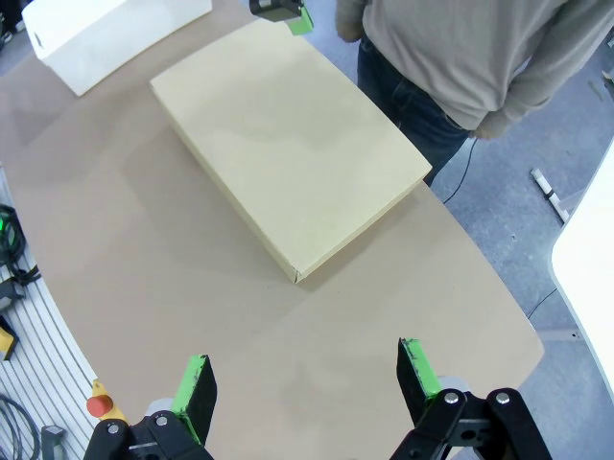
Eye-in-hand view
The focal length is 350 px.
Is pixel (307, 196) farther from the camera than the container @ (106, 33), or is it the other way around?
I think the container @ (106, 33).
